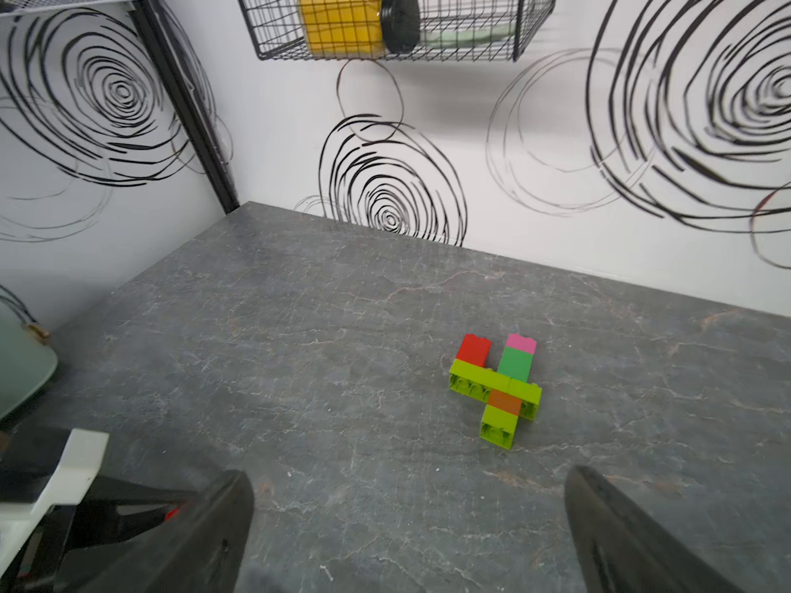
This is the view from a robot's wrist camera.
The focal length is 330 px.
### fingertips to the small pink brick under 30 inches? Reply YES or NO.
YES.

